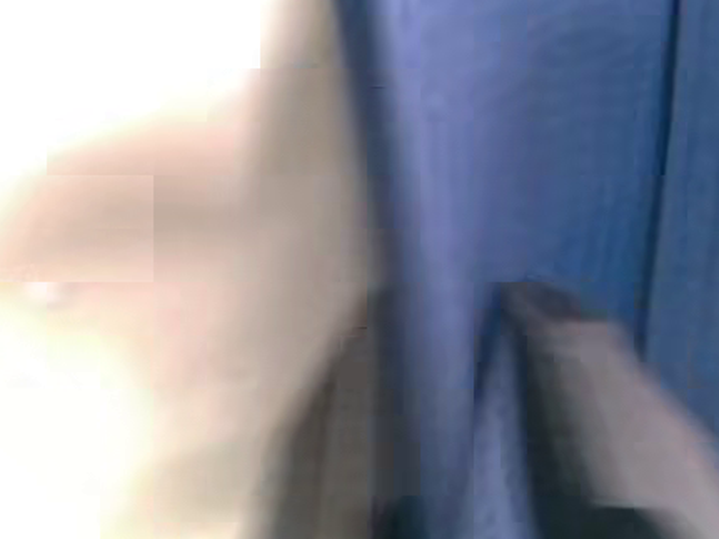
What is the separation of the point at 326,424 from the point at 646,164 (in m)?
0.078

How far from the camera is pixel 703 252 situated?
0.116 metres

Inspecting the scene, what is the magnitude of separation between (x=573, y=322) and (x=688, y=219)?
54mm

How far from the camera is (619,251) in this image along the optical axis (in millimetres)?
113

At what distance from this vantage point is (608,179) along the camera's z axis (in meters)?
0.108

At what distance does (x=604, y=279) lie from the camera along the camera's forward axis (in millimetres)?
112

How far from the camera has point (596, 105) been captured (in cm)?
10.3

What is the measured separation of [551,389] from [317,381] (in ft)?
0.081

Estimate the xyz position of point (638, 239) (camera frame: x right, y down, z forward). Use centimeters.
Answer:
(4.9, -0.5, 11.5)

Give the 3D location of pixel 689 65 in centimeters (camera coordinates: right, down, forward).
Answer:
(5.6, -3.5, 11.0)

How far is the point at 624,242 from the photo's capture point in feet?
0.372

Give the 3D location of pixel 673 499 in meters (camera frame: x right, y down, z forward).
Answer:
(0.028, 0.020, 0.058)

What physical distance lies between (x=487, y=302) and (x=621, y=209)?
41mm

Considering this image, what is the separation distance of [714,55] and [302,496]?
0.327 ft

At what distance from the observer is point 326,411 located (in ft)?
0.223

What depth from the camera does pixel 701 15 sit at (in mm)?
109

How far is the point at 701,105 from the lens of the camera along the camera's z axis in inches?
4.38
